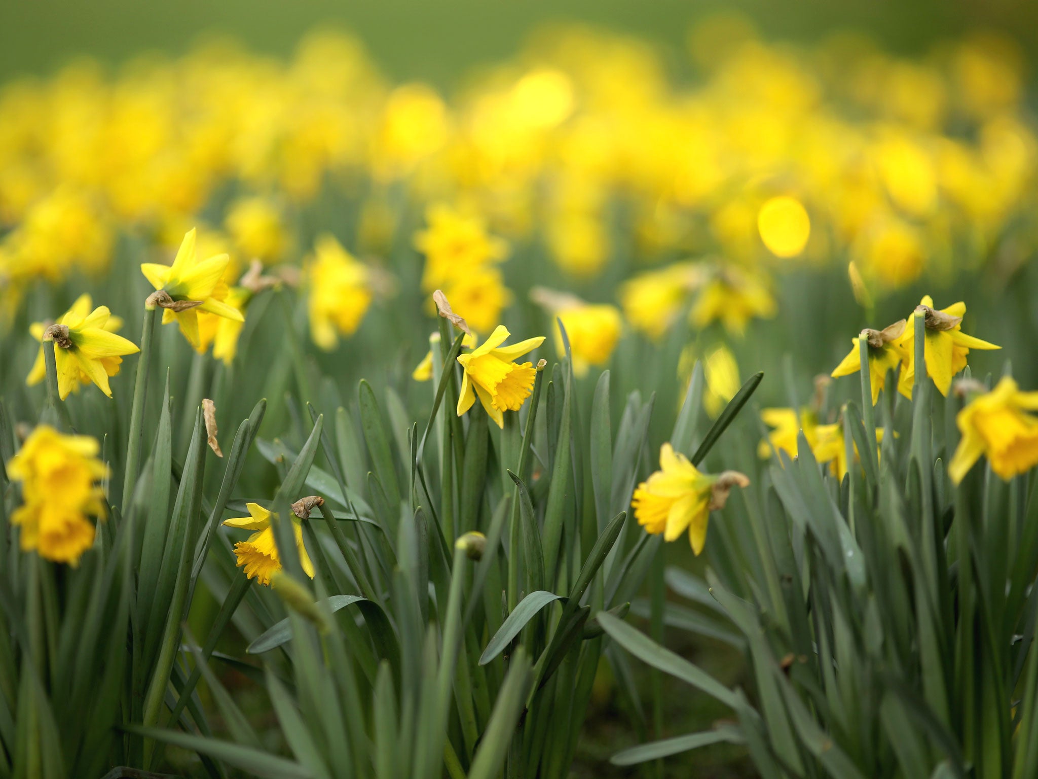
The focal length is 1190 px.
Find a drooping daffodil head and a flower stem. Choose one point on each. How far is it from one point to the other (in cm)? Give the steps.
Drooping daffodil head: at (497, 375), depth ≈ 62.5 cm
Flower stem: at (137, 409), depth ≈ 62.7 cm
Offset across the image ≈ 19.0 cm
Depth offset = 62.7 − 62.5 = 0.2 cm
Total distance = √(offset across the image² + depth offset²) = √(19.0² + 0.2²) = 19.0 cm
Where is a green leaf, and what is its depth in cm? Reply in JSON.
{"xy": [601, 450], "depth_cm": 67.2}
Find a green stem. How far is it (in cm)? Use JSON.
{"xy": [515, 490], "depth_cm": 65.1}
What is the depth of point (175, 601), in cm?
61.9
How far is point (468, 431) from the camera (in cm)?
66.0
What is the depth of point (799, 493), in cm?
61.3
